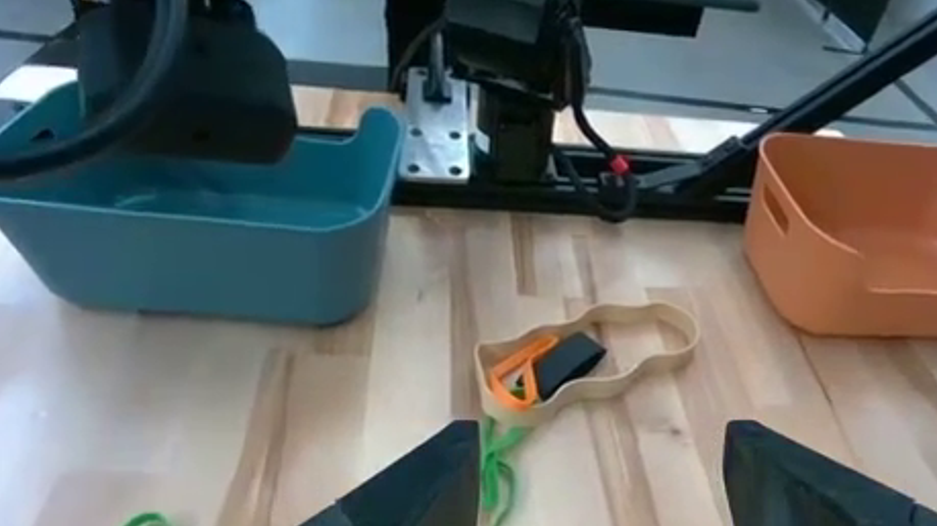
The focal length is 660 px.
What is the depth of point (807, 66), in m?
3.162
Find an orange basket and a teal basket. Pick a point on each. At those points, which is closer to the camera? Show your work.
Orange basket: pixel (891, 251), depth ≈ 52.1 cm
Teal basket: pixel (145, 233), depth ≈ 31.7 cm
Compare the depths: 31.7 < 52.1
Answer: teal basket
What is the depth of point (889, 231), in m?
0.530
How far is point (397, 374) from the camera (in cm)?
36.5
